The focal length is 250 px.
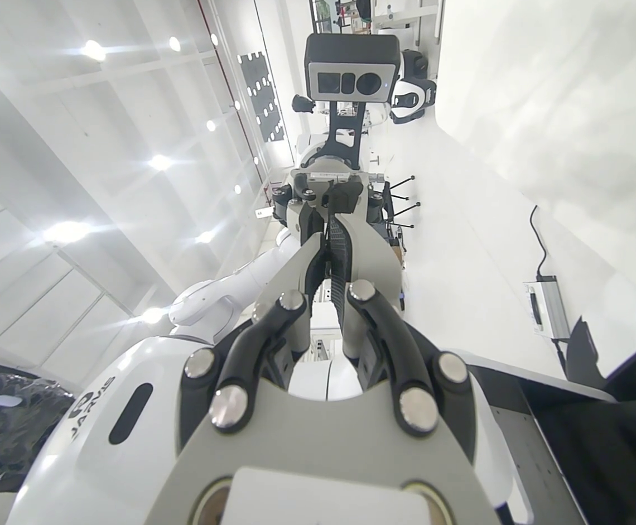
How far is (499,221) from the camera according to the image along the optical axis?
1487 millimetres

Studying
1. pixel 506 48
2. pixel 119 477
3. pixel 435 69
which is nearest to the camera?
pixel 506 48

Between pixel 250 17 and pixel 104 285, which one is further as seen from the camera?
pixel 250 17

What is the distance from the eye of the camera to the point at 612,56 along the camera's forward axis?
15.7 cm

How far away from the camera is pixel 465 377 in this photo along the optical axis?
0.069 meters

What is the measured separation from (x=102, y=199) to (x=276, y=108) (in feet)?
15.025

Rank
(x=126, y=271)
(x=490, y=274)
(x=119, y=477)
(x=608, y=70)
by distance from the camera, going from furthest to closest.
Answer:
(x=126, y=271), (x=490, y=274), (x=119, y=477), (x=608, y=70)

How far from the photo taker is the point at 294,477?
0.055 metres

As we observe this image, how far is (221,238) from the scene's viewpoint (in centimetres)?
621.5

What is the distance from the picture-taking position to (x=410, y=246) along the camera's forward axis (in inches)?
160.58

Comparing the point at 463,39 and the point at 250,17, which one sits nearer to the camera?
the point at 463,39

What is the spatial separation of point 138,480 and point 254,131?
25.402 ft

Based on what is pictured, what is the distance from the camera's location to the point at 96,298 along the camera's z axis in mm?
4322

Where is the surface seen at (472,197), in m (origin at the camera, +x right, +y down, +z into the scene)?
(1.167, -0.501, 1.782)

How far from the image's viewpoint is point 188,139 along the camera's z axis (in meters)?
5.174

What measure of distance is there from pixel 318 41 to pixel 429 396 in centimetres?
20.8

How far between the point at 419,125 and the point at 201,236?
16.420 feet

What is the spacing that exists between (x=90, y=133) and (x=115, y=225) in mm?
1469

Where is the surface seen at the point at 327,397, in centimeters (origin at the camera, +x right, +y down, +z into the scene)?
(1.4, 18.2, 36.8)

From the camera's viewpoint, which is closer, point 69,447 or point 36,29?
point 69,447

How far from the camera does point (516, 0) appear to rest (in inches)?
9.17

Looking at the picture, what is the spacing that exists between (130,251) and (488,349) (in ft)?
17.547

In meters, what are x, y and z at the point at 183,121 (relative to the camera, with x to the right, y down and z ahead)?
(-2.859, -3.020, 5.027)
